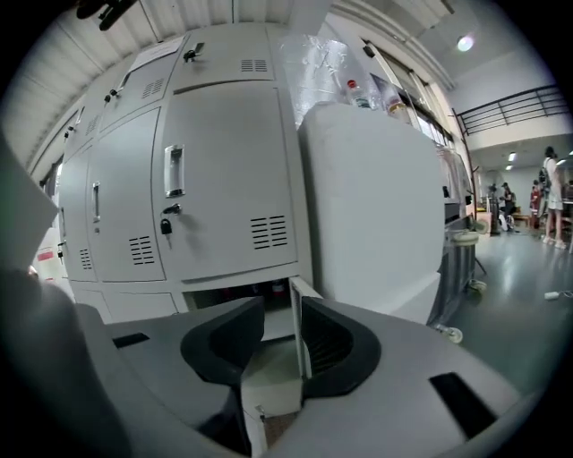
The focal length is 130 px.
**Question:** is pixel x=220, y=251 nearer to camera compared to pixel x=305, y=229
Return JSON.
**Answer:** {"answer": true}

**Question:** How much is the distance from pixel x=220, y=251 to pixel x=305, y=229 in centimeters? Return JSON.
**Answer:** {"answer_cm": 17.6}

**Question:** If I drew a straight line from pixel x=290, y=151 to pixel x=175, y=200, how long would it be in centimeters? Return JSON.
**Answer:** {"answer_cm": 24.7}

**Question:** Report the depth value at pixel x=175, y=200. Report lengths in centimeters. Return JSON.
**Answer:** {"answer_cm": 21.3}

